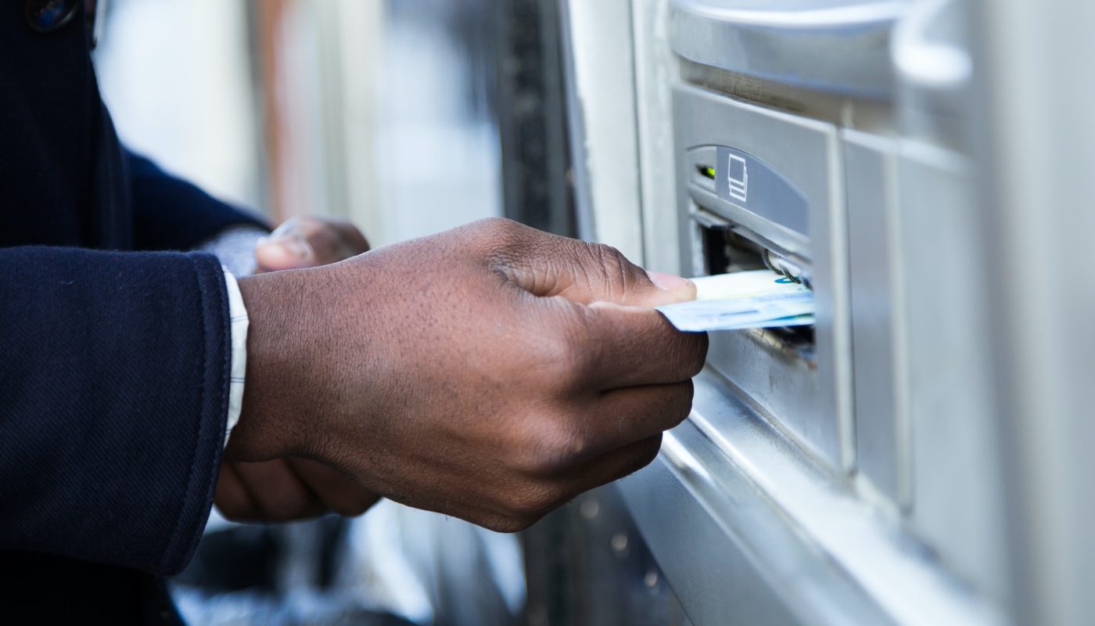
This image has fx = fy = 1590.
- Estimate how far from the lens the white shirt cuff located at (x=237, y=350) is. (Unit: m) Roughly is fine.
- 0.59 meters
